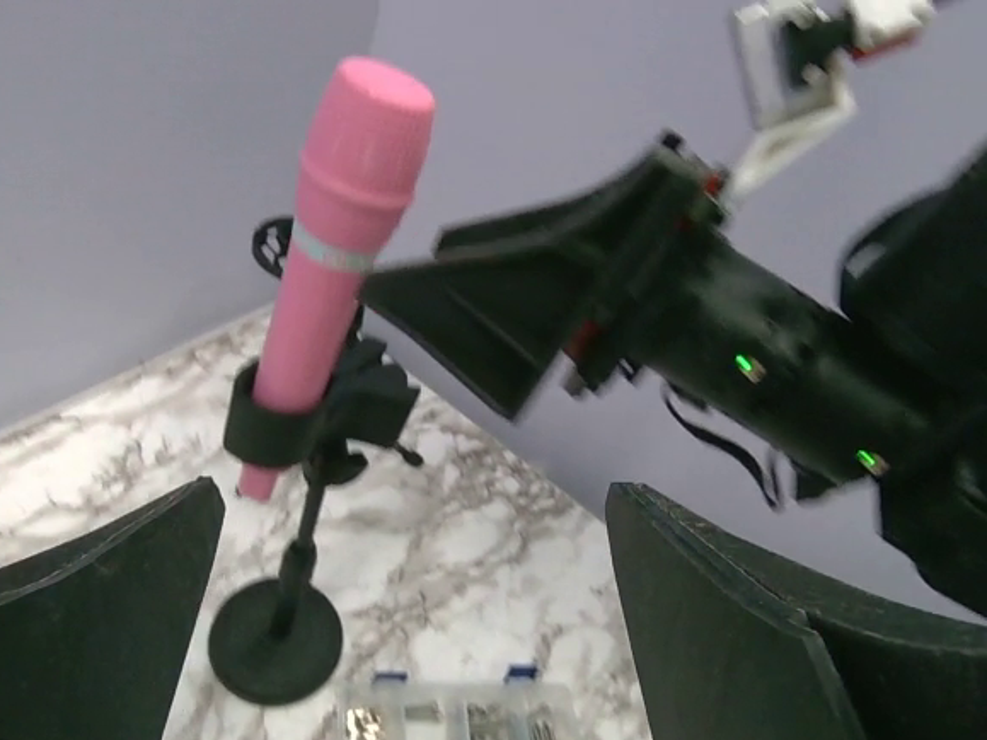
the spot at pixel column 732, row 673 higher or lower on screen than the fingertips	lower
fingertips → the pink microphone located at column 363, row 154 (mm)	143
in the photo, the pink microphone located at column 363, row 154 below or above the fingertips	above
